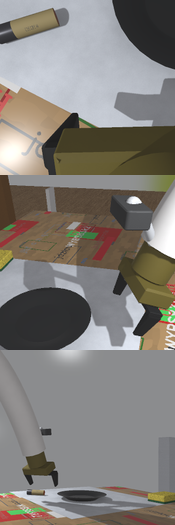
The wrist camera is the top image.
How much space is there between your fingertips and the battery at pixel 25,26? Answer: 15.6 cm
